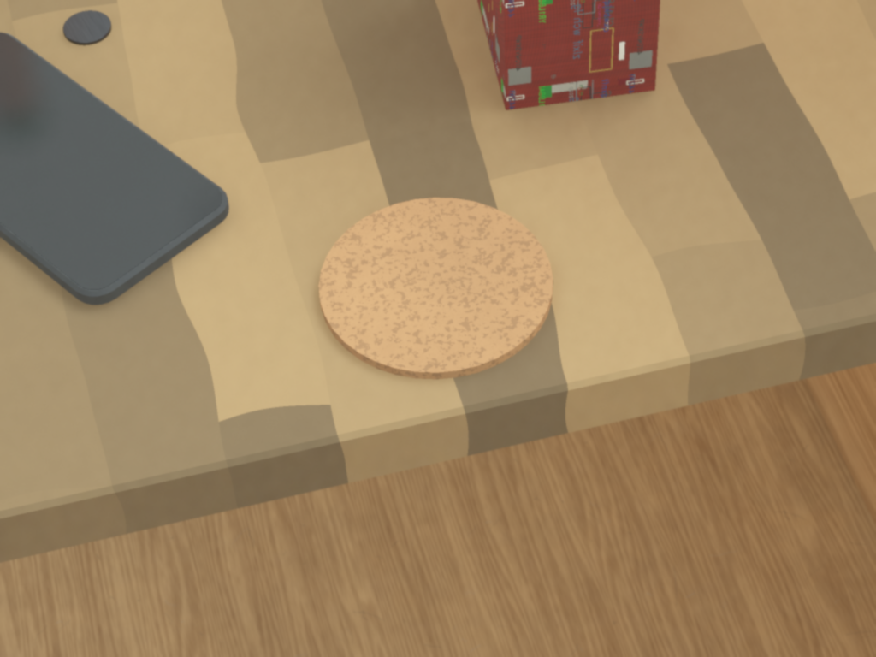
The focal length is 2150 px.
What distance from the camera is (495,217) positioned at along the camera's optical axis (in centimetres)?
85.3

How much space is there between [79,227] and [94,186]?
2.3 cm

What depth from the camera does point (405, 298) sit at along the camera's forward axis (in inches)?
32.53

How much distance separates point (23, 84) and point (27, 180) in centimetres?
5.8

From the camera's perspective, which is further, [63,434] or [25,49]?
[25,49]

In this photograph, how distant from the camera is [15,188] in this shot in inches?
34.12

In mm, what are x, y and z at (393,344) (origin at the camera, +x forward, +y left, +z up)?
(812, 17, -6)

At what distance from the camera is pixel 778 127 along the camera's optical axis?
0.886 metres

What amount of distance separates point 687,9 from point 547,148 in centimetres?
10.5

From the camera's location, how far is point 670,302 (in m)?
0.826

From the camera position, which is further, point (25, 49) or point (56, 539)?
point (25, 49)

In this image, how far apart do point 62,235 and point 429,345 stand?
0.156 m

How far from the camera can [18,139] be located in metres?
0.885

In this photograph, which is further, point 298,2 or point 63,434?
point 298,2

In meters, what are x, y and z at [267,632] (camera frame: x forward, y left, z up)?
(1.642, 0.131, -0.233)

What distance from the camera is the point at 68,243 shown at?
84.6 centimetres

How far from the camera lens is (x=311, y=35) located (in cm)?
93.3

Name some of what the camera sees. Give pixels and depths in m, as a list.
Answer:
- coin (87,27): 0.938 m
